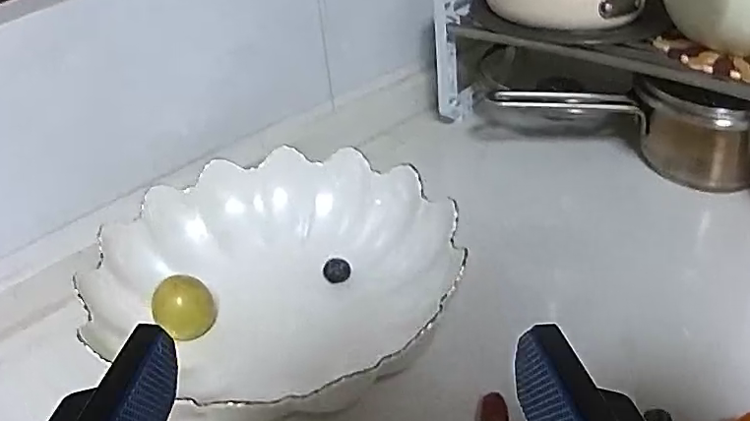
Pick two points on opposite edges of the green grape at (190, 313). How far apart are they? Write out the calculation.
True size ≈ 5.1 cm
Edge pixels: (158, 283), (209, 331)
Size in the image = √((209 − 158)² + (331 − 283)²) = 70 px
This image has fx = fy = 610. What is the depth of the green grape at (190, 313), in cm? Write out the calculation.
Depth = focal length × true size ÷ size in the image = 610 × 5.1 ÷ 70 = 44.4 cm
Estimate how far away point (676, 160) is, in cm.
52.7
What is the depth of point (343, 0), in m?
0.61
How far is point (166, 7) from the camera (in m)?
0.49
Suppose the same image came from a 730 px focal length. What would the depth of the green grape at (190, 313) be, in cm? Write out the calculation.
Depth = focal length × true size ÷ size in the image = 730 × 5.1 ÷ 70 = 53.2 cm
